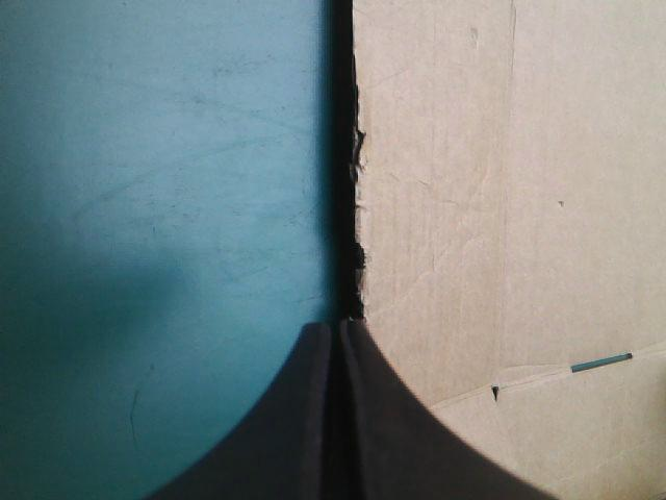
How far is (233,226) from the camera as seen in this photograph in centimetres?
19.0

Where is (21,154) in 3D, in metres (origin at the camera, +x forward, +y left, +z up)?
(0.156, 0.092, 0.021)

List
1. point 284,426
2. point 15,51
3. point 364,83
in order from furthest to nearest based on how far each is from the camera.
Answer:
point 364,83 → point 15,51 → point 284,426

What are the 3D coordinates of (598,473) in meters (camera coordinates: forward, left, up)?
(0.305, -0.158, -0.146)

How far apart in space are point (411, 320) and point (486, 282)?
0.048 metres

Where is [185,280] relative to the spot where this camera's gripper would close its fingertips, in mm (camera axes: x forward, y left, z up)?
(62, 52, 12)

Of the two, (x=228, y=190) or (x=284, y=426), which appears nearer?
(x=284, y=426)

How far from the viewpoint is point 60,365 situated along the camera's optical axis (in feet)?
0.537

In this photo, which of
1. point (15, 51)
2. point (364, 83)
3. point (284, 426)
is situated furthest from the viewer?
point (364, 83)

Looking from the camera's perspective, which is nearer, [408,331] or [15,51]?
[15,51]

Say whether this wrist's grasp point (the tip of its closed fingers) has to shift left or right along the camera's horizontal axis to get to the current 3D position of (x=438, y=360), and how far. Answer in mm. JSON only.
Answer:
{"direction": "right", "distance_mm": 50}

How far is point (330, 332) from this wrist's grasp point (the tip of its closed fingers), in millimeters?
14

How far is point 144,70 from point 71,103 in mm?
25

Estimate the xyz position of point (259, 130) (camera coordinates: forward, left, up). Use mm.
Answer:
(193, 26, 35)

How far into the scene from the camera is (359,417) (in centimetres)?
7.8

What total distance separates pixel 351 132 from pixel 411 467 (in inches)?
6.35

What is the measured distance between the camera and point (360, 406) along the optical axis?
0.081 meters

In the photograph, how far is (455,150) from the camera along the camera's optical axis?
24.1 cm

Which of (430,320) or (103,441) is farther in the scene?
(430,320)

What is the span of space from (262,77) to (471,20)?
4.39 inches

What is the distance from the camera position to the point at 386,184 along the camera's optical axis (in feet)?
0.730

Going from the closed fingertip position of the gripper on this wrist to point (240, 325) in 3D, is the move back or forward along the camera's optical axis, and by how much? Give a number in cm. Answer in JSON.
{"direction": "forward", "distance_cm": 7.3}

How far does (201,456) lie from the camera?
18.6cm

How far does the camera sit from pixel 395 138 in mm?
224

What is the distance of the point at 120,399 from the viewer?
0.569ft

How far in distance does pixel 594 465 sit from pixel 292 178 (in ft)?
0.830

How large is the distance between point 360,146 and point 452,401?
13.2 centimetres
